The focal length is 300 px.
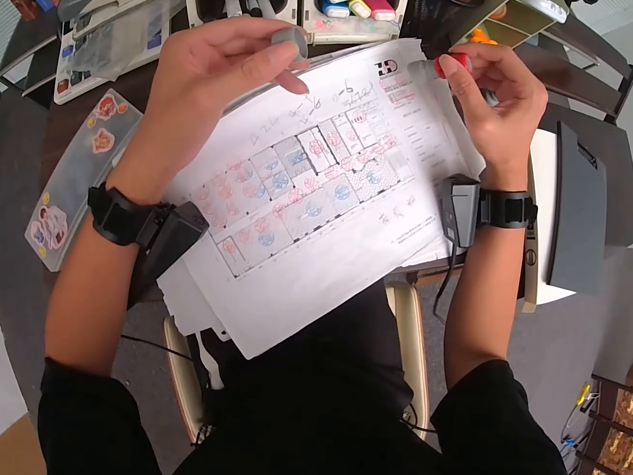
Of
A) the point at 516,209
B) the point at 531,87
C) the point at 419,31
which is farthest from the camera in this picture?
the point at 419,31

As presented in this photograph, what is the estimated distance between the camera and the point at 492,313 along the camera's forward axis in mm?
278

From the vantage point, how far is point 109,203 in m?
0.175

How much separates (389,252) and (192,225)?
17.7 cm

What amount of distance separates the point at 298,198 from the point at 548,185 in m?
0.444

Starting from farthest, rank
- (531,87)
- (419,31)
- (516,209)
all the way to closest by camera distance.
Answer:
(419,31) > (516,209) > (531,87)

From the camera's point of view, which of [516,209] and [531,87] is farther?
[516,209]

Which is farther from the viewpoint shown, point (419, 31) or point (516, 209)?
point (419, 31)

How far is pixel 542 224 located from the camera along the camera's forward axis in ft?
1.326

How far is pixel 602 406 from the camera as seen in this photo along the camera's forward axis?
127.9 cm

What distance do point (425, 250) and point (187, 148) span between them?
0.785ft

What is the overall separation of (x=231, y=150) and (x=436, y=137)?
0.207m

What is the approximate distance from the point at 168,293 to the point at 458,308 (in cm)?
30.9

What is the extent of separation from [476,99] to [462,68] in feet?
0.095

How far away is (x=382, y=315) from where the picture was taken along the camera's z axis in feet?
1.770

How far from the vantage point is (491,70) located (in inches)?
8.24

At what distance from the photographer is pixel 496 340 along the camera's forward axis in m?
0.284

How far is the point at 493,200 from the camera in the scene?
9.75 inches

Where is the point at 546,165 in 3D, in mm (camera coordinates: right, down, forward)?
(403, -134, 406)

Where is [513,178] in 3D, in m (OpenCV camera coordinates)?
(0.178, -0.056, 0.227)

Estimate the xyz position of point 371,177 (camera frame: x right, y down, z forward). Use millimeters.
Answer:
(51, -57, 276)

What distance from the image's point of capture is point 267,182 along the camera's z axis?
0.851ft
